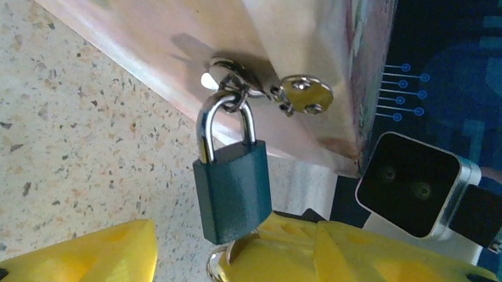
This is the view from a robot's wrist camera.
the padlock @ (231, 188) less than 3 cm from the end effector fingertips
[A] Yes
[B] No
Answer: A
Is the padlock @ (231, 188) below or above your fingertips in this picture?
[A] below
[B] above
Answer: B
